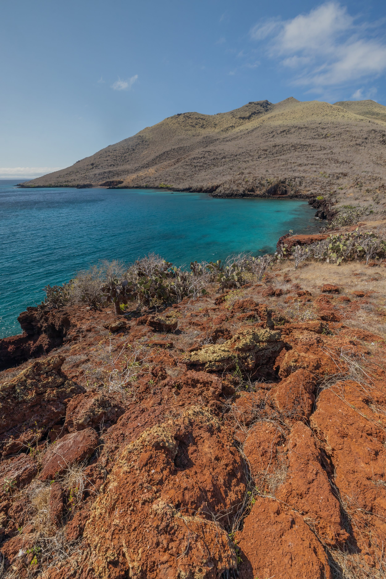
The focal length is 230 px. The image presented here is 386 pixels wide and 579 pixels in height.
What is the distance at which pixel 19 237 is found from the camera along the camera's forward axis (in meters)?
24.5

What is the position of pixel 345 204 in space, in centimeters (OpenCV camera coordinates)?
(1941, -1085, 2864)

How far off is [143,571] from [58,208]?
178 feet

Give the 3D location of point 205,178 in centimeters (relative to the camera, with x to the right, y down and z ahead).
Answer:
(348, -2999, 6100)

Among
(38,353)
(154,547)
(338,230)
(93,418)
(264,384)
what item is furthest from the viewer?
(338,230)

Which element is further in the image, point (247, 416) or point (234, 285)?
point (234, 285)

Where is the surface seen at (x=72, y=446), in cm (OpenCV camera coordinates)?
(-139, 181, 261)

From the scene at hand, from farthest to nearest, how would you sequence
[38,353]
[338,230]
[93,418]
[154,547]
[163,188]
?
[163,188], [338,230], [38,353], [93,418], [154,547]

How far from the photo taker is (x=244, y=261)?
553 inches

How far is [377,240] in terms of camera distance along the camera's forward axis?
11.5 meters

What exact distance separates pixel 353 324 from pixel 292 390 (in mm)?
3385

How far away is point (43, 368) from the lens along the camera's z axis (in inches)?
142

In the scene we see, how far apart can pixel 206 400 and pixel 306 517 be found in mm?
1592

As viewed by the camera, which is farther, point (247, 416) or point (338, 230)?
point (338, 230)

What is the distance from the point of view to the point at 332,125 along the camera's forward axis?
6341cm

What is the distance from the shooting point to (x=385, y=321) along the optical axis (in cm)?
545

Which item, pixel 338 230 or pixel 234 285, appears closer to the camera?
pixel 234 285

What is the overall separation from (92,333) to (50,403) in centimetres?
356

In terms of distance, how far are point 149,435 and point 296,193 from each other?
48.4 m

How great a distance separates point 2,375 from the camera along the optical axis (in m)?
5.34

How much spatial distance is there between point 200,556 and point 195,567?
67 mm

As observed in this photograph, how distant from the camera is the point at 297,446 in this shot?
2.46 meters

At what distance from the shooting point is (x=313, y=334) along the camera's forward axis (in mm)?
4230
